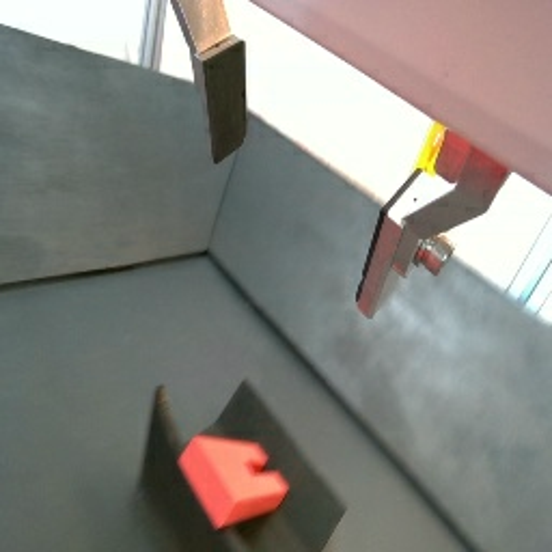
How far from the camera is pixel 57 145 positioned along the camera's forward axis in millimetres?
377

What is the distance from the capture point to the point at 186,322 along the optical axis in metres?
0.404

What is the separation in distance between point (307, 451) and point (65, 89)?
1.335 ft

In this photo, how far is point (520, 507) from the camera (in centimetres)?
32.2

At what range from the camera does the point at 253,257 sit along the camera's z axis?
495 millimetres

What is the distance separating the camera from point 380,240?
11.5 centimetres

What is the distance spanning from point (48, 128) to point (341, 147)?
0.426 m

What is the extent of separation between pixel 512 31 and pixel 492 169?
1.16 inches

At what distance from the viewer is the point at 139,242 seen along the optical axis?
438 mm

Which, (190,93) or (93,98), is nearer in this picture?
(93,98)

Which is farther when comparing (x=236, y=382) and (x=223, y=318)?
(x=223, y=318)

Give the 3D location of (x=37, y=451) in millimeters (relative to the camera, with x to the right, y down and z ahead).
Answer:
(-170, 96, 245)

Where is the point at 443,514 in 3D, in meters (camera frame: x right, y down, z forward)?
(0.175, 0.178, 0.336)

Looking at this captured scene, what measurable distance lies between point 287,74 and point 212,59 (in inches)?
22.46

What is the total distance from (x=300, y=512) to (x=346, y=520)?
0.057 metres

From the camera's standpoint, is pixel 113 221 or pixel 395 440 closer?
pixel 395 440

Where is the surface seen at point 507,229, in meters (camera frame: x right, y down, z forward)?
(0.334, -0.051, 0.469)

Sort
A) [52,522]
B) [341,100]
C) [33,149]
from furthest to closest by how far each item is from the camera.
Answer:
[341,100], [33,149], [52,522]

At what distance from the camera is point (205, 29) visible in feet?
0.401

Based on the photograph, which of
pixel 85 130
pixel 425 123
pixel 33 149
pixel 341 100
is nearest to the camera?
pixel 33 149

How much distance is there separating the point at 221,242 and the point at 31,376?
0.288m

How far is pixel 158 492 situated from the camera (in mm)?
239

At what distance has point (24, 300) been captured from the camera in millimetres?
336
